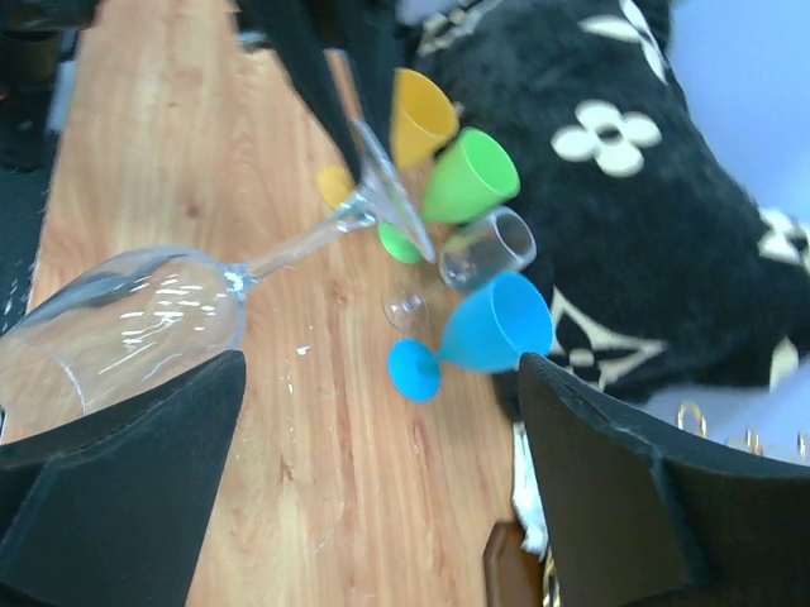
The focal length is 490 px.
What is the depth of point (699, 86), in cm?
72.4
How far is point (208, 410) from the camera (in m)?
0.120
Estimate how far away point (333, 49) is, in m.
0.192
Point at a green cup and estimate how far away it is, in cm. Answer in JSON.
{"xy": [473, 177], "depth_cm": 50.3}
